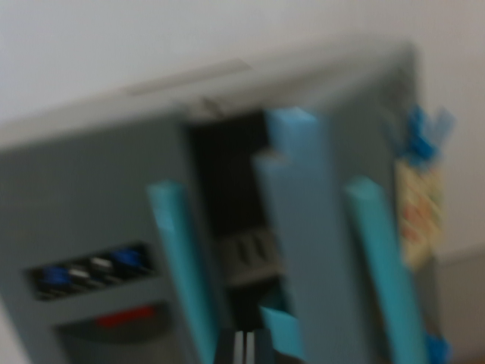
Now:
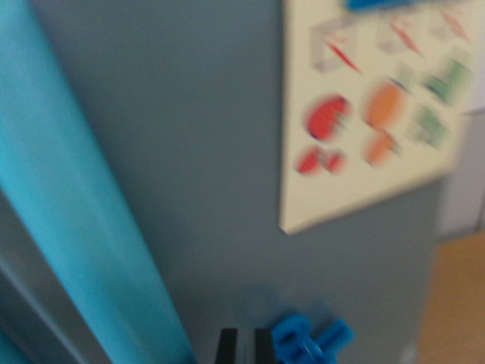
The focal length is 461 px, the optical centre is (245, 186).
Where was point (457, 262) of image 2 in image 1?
out of view
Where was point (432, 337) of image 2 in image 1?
out of view
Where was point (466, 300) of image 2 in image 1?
out of view
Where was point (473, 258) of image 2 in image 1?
out of view
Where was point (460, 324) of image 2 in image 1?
out of view
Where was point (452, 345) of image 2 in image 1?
out of view
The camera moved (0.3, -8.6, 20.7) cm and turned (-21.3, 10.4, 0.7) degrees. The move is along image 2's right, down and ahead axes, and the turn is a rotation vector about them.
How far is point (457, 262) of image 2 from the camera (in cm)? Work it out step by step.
Same point in image 1: out of view, so can't triangulate
Depth by eye ≈ 53.7 cm
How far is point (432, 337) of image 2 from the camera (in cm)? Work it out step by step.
Same point in image 1: out of view, so can't triangulate
Depth by eye ≈ 47.9 cm
